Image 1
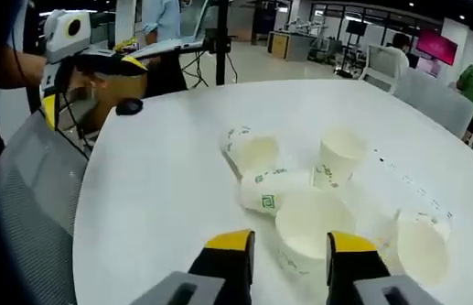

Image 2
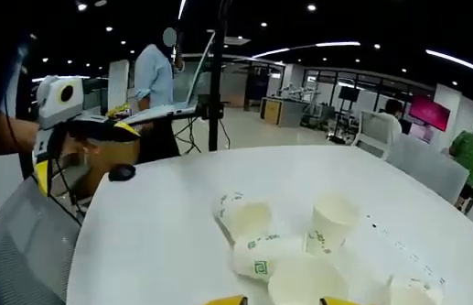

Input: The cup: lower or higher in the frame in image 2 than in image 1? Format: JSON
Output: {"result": "lower"}
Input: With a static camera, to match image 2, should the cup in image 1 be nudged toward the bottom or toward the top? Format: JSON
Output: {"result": "toward the bottom"}
